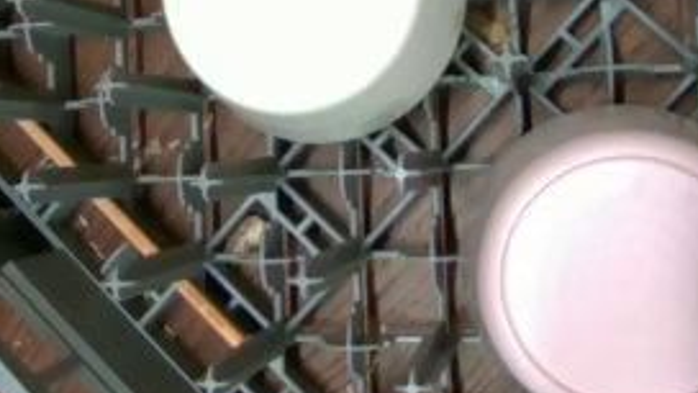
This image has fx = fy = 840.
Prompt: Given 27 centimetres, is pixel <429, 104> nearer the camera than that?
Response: no

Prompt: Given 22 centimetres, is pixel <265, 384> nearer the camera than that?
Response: no

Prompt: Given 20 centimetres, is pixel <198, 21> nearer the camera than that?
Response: no

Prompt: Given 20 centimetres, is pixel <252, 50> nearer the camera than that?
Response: no

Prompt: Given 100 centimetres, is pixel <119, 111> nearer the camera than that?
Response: yes

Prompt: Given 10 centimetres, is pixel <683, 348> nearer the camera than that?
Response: no

